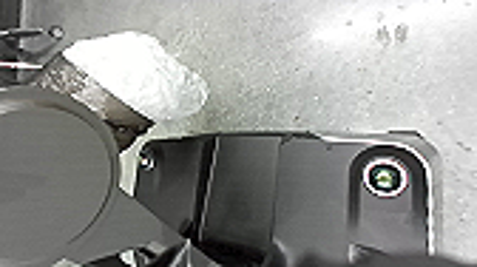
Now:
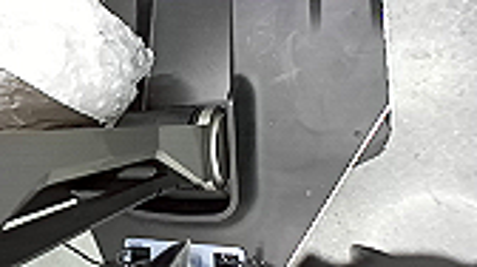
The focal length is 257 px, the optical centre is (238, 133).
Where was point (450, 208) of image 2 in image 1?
out of view
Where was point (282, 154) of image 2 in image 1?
out of view
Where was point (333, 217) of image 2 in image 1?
out of view
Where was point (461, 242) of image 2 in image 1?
out of view
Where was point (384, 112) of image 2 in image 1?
out of view
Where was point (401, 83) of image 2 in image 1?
out of view
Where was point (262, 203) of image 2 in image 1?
out of view
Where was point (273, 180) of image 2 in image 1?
out of view
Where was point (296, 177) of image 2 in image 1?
out of view
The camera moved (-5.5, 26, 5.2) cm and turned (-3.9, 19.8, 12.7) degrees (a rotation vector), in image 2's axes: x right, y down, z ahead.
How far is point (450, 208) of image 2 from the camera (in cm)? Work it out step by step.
Same point in image 1: out of view, so can't triangulate
Depth by eye ~ 59.7 cm
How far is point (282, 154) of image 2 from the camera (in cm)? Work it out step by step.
Same point in image 1: out of view, so can't triangulate
Depth by eye ~ 37.3 cm
